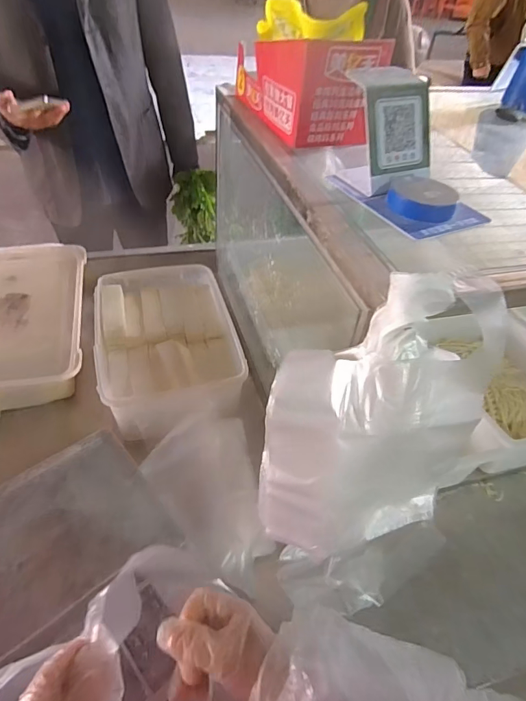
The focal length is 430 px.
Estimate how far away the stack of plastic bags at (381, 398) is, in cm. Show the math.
Edges: (421, 273), (323, 556)
Actual size ≈ 29.9 cm
Apparent size = √((421 − 323)² + (556 − 273)²) = 299 px
Distance = focal length × actual size ÷ apparent size = 430 × 29.9 ÷ 299 = 43.0 cm
